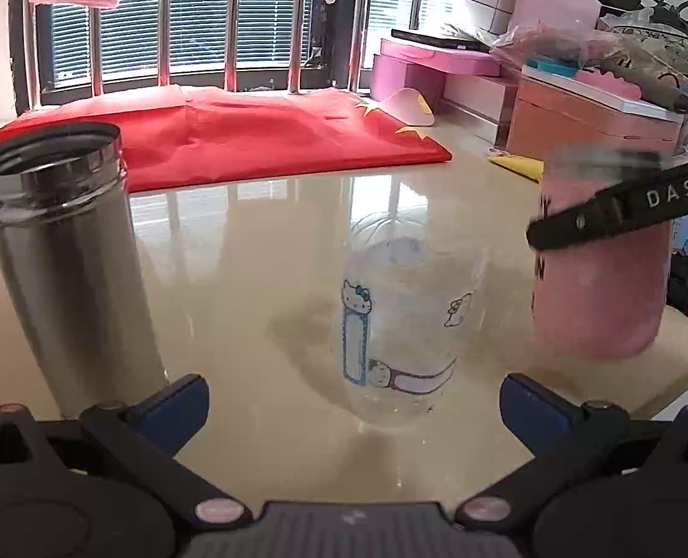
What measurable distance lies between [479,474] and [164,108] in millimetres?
606

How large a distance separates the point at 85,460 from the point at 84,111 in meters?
0.661

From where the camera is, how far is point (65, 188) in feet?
0.437

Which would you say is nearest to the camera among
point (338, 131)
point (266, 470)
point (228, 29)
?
point (266, 470)

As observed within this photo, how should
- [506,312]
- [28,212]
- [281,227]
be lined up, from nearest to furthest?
[28,212] → [506,312] → [281,227]

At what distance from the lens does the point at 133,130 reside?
0.548 meters

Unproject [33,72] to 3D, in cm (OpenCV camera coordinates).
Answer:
(-58.4, -37.8, 64.4)

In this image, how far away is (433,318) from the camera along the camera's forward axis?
0.185m

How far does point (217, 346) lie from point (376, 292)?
13.4 centimetres

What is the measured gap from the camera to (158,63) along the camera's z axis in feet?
2.413

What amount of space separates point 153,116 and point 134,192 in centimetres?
17.8

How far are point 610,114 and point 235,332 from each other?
1.664 ft

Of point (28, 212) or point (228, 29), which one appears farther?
point (228, 29)

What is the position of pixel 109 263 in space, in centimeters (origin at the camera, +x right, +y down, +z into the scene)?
(-9.0, -0.5, 16.0)

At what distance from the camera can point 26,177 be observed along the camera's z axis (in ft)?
0.408

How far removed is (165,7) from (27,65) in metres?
0.287

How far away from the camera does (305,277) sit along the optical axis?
13.70 inches

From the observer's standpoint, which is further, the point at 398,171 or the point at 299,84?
the point at 299,84

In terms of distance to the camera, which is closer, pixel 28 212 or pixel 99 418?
pixel 99 418

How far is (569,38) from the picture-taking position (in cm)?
55.2

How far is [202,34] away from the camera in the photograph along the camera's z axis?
2.562 feet

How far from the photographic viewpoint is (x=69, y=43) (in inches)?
27.70

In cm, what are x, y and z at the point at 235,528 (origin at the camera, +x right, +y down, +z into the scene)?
(-1.6, 3.6, 5.8)
